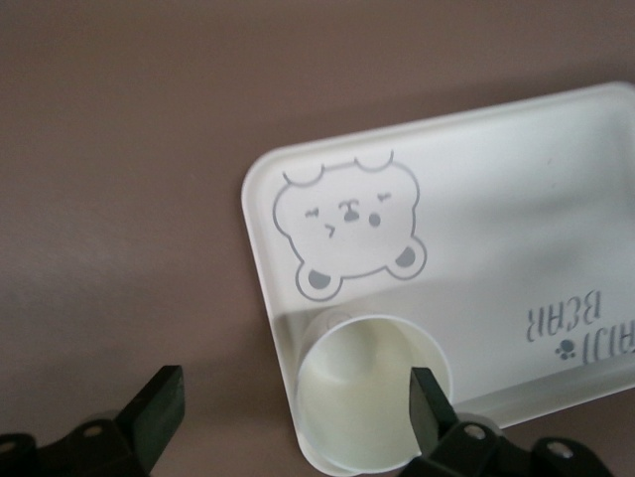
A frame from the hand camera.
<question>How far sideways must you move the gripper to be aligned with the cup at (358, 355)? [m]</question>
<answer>Right by 0.036 m</answer>
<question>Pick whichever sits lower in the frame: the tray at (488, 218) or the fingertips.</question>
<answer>The fingertips</answer>
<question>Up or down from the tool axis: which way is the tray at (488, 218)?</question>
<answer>Up</answer>
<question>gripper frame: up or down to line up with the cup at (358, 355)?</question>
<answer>Down</answer>
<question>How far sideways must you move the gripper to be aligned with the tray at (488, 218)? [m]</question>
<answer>Right by 0.131 m</answer>
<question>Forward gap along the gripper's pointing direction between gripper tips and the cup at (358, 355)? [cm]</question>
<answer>9.8 cm</answer>
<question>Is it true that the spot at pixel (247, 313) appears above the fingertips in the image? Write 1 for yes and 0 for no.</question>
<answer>1</answer>
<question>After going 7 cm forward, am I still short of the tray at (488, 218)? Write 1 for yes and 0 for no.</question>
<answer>1</answer>
